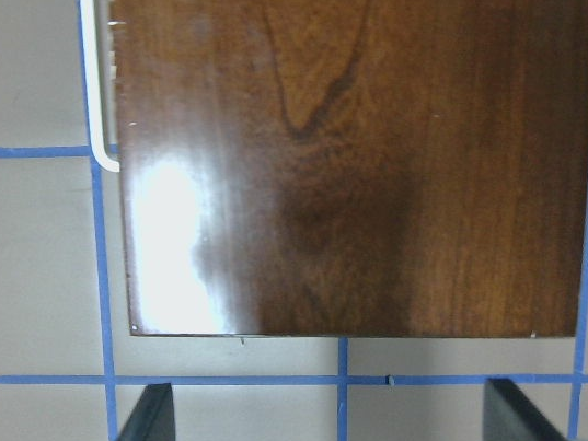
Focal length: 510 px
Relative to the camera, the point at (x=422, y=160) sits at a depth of 29.6cm.
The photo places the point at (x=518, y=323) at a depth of 30.9cm.
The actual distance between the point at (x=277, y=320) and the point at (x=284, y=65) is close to 15.2cm.
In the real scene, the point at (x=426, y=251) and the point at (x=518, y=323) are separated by 7.2cm, point to point.
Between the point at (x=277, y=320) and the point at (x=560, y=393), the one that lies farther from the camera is the point at (x=560, y=393).
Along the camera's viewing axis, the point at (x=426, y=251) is 30.4cm out.
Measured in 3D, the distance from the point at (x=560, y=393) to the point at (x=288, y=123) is 43.8cm.
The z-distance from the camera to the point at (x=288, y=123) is 29.4cm.
